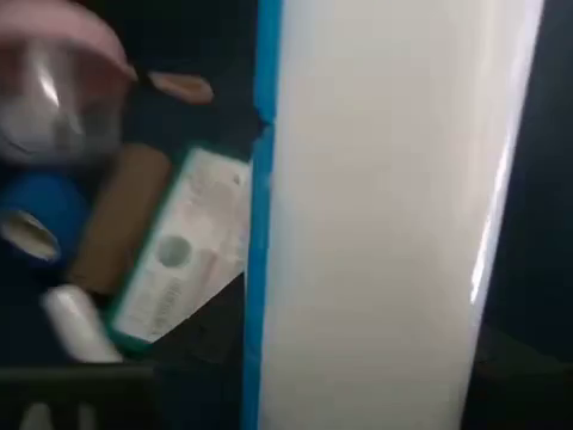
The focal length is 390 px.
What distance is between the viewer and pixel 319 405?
0.059m

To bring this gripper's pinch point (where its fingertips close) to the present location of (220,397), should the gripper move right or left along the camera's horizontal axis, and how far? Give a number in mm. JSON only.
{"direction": "left", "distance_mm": 18}

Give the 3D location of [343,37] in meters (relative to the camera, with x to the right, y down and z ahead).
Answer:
(0.008, -0.024, 0.052)

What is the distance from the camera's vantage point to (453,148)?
54mm

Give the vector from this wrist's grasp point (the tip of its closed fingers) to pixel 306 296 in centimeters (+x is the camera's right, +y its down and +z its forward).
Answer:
(-0.5, -0.8, -5.3)

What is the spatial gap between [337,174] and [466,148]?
1.8 centimetres

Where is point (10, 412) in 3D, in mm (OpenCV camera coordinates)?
(-26, 19, 35)

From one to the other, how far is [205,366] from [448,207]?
0.137ft

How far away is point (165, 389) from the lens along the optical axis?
39mm

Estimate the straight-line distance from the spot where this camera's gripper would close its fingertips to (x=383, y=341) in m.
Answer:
0.053

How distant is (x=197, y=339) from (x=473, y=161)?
0.167 feet

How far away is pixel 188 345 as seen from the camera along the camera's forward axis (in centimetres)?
6.3

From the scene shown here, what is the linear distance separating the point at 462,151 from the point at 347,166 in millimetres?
16

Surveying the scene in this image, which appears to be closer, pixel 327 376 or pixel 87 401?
pixel 87 401

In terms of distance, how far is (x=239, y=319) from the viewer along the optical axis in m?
0.073

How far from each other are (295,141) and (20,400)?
4.2 centimetres

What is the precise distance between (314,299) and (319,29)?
0.037 meters

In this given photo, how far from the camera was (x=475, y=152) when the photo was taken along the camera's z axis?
0.178 feet

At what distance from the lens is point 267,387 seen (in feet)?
0.194

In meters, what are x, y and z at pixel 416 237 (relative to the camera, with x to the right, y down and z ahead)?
(0.018, 0.003, 0.055)

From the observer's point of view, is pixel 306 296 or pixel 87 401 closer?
pixel 87 401

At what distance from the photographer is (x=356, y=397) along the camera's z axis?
5.9cm

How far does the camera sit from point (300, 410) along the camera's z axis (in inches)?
2.36
